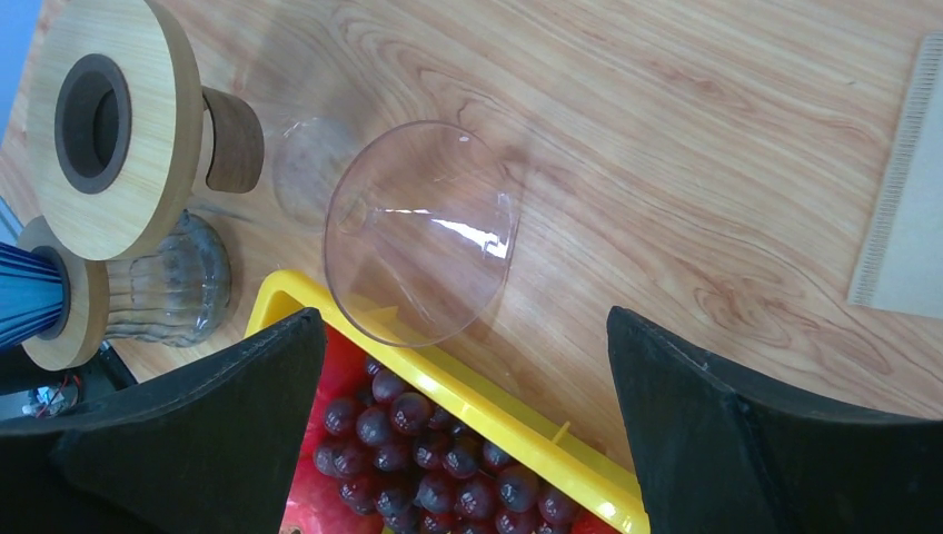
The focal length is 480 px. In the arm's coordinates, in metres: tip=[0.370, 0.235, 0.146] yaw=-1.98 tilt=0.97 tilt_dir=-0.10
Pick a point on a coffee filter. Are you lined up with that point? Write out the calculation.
Coffee filter: pixel (902, 189)
Where the gripper would land if lowered straight down: (554, 301)
Gap right in the image ≈ 0.151 m
Gap up in the image ≈ 0.050 m
Image right, in the arm's axes = (cos(yaw), sin(yaw)) = (cos(-1.98), sin(-1.98)) = (-0.398, -0.917)
Image up, in the arm's axes = (-sin(yaw), cos(yaw)) = (0.917, -0.398)
Move = gap right * image right + gap up * image up = 0.151 * (-0.398, -0.917) + 0.050 * (0.917, -0.398) = (-0.014, -0.158) m
Goal = tip + move = (0.370, 0.235) + (-0.014, -0.158) = (0.356, 0.077) m
Distance to move = sqrt((-0.014)^2 + (-0.158)^2) = 0.159 m
Lined up (within 0.02 m)? 0.159 >= 0.02, so no
